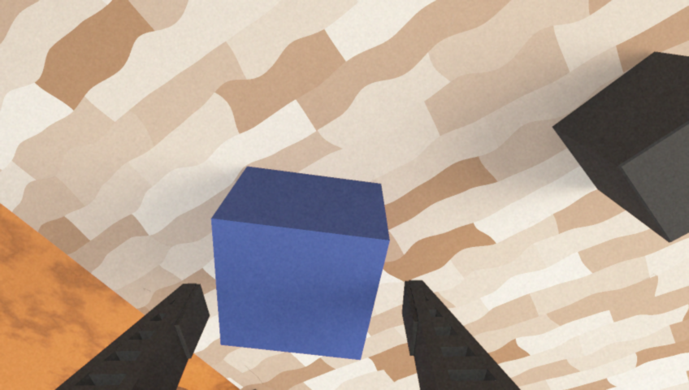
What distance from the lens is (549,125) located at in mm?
122

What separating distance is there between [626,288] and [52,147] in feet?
0.846

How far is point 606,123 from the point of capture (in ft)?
0.341

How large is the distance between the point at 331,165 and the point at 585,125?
88 mm

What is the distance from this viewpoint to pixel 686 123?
8.5cm

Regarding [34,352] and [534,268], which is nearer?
[534,268]

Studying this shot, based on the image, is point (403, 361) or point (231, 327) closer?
point (231, 327)

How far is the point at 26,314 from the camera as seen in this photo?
181 mm

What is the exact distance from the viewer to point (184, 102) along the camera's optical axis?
122mm

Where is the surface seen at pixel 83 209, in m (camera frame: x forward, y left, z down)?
(0.146, 0.113, 0.006)

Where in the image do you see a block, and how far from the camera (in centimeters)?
[298, 262], 10.7 centimeters

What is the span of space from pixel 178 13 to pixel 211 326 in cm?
14.8

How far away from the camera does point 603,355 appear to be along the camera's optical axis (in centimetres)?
18.3

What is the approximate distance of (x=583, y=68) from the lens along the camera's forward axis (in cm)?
11.3

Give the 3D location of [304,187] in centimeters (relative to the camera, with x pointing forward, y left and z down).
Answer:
(12.4, 1.5, -0.3)

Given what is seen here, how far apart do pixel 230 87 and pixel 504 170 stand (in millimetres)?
108

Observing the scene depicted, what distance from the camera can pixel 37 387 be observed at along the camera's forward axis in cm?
21.4

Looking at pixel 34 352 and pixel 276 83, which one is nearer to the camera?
pixel 276 83
